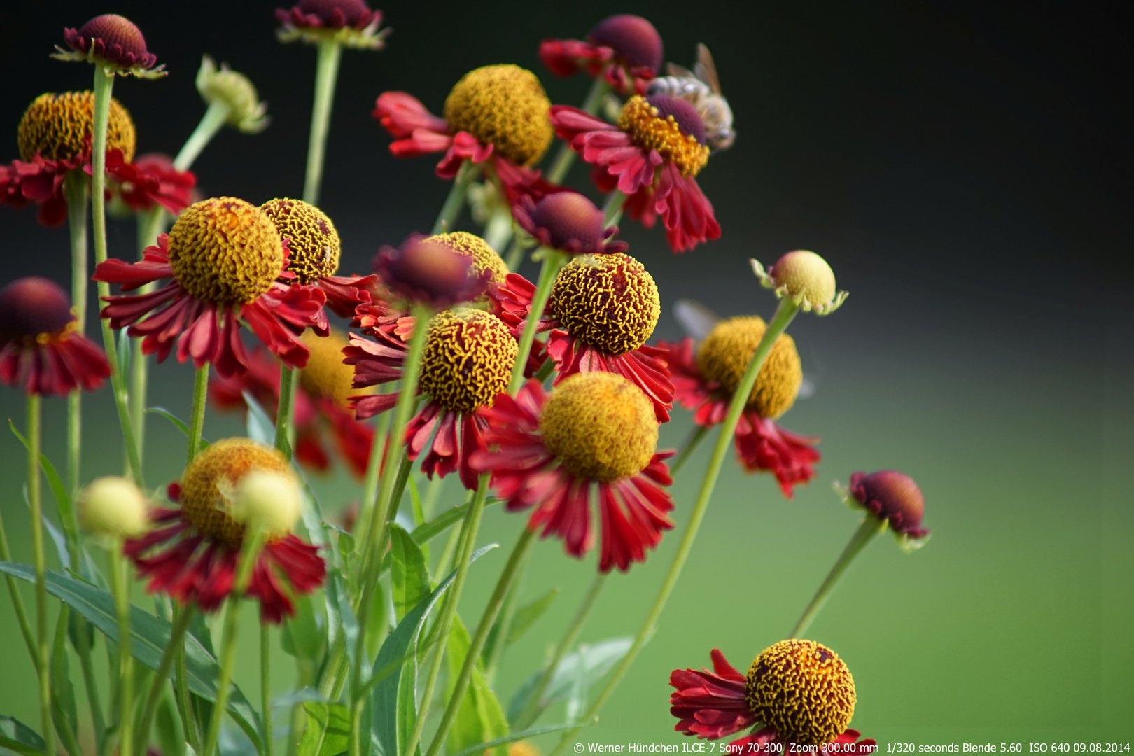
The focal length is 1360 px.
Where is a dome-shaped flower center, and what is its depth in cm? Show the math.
Location: (225, 250)
Endpoints: (169, 232), (283, 270)
Size in pixels = sqrt((283 - 169)**2 + (270 - 232)**2) = 120 px
Actual size ~ 1.9 cm
Depth = focal length * actual size / size in pixels = 1360 * 1.9 / 120 = 21.5 cm
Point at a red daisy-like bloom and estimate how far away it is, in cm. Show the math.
Location: (214, 290)
Endpoints: (92, 276), (325, 299)
Size in pixels = sqrt((325 - 92)**2 + (299 - 276)**2) = 234 px
Actual size ~ 3.8 cm
Depth = focal length * actual size / size in pixels = 1360 * 3.8 / 234 = 22.1 cm
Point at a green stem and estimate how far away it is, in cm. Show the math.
Location: (321, 115)
Endpoints: (310, 203), (331, 40)
Size in pixels = sqrt((331 - 310)**2 + (203 - 40)**2) = 164 px
Actual size ~ 3.4 cm
Depth = focal length * actual size / size in pixels = 1360 * 3.4 / 164 = 28.2 cm
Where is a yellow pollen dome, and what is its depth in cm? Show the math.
Location: (600, 426)
Endpoints: (548, 399), (652, 455)
Size in pixels = sqrt((652 - 548)**2 + (455 - 399)**2) = 118 px
Actual size ~ 1.8 cm
Depth = focal length * actual size / size in pixels = 1360 * 1.8 / 118 = 20.7 cm
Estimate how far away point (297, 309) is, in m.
0.221
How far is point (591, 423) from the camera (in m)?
0.205
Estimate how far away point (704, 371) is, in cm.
31.0
